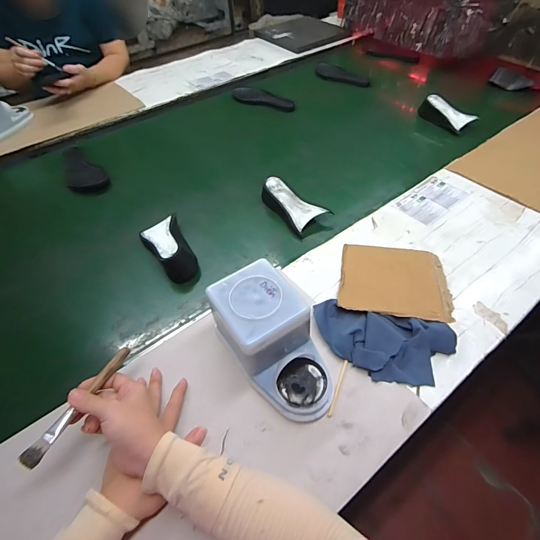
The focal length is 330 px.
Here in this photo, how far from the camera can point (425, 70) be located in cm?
122.1

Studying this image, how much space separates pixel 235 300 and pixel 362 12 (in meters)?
1.39

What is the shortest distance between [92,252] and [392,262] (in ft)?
1.97

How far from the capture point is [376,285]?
51.9 centimetres

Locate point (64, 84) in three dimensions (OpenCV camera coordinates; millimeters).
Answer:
(-635, -575, 1011)

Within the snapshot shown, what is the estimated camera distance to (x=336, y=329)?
0.48 metres

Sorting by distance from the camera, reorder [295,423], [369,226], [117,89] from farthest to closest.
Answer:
[117,89] → [369,226] → [295,423]

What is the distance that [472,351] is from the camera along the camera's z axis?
45.9cm

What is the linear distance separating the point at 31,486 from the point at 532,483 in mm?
1537

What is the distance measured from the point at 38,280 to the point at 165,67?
1003 millimetres

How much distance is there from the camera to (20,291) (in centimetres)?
64.7

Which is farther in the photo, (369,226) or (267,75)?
(267,75)

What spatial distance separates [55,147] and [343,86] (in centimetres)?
95.6

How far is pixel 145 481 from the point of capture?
0.32m

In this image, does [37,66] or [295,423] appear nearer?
[295,423]

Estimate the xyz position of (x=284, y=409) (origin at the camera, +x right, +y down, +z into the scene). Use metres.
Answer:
(0.018, 0.168, 0.395)

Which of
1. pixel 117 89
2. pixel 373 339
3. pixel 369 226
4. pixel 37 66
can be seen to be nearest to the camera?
pixel 373 339

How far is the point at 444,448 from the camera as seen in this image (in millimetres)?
1022

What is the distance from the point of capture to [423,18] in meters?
1.10

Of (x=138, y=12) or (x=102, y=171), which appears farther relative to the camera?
(x=138, y=12)

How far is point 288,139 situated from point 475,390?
1054mm

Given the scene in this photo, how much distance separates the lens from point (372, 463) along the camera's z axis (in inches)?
14.66

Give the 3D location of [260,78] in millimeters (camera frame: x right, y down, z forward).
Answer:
(-33, -677, 1155)
